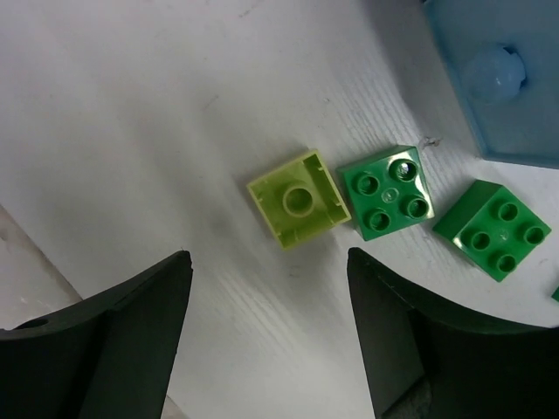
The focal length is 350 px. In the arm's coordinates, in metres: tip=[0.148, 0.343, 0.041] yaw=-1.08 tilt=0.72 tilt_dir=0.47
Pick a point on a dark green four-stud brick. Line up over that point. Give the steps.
Dark green four-stud brick: at (386, 192)
Spot straight below the gripper: (269, 246)
Error right in the image ≈ 0.049 m
Error up in the image ≈ 0.027 m
Image right, in the arm's axes = (cos(yaw), sin(yaw)) = (cos(-1.08), sin(-1.08)) = (0.471, -0.882)
Image up, in the arm's axes = (-sin(yaw), cos(yaw)) = (0.882, 0.471)
Move = error right × image right + error up × image up = 0.049 × (0.471, -0.882) + 0.027 × (0.882, 0.471) = (0.047, -0.031) m
New position = tip + move = (0.148, 0.343) + (0.047, -0.031) = (0.195, 0.312) m
Distance to move = √(0.047² + (-0.031)²) = 0.056 m
Lined up before moving (within 0.02 m)? 0.056 ≥ 0.02, so no
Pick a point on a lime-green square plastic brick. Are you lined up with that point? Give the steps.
Lime-green square plastic brick: at (298, 199)
Spot straight below the gripper: (269, 246)
Error right in the image ≈ 0.013 m
Error up in the image ≈ 0.025 m
Image right, in the arm's axes = (cos(yaw), sin(yaw)) = (cos(-1.08), sin(-1.08)) = (0.471, -0.882)
Image up, in the arm's axes = (-sin(yaw), cos(yaw)) = (0.882, 0.471)
Move = error right × image right + error up × image up = 0.013 × (0.471, -0.882) + 0.025 × (0.882, 0.471) = (0.028, 0.000) m
New position = tip + move = (0.148, 0.343) + (0.028, 0.000) = (0.176, 0.343) m
Distance to move = √(0.028² + 0.000²) = 0.028 m
Lined up (within 0.02 m)? 0.028 ≥ 0.02, so no
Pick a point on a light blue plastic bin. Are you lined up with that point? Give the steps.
Light blue plastic bin: at (533, 131)
Spot straight below the gripper: (269, 246)
Error right in the image ≈ 0.093 m
Error up in the image ≈ 0.050 m
Image right, in the arm's axes = (cos(yaw), sin(yaw)) = (cos(-1.08), sin(-1.08)) = (0.471, -0.882)
Image up, in the arm's axes = (-sin(yaw), cos(yaw)) = (0.882, 0.471)
Move = error right × image right + error up × image up = 0.093 × (0.471, -0.882) + 0.050 × (0.882, 0.471) = (0.088, -0.058) m
New position = tip + move = (0.148, 0.343) + (0.088, -0.058) = (0.236, 0.285) m
Distance to move = √(0.088² + (-0.058)²) = 0.105 m
Lined up (within 0.02 m)? 0.105 ≥ 0.02, so no
